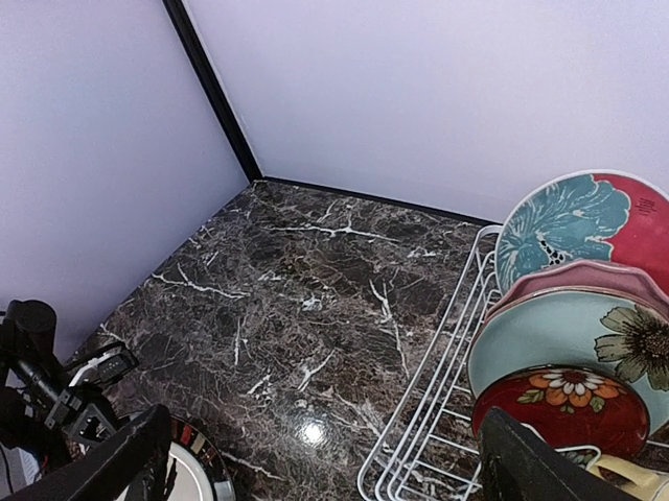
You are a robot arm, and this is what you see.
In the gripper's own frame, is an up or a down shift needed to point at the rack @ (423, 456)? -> down
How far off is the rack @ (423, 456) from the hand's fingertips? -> 29.6 cm
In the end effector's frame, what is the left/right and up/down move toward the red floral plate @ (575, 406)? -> right: 19.3 cm; down: 11.2 cm
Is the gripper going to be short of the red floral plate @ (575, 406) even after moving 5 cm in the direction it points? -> yes
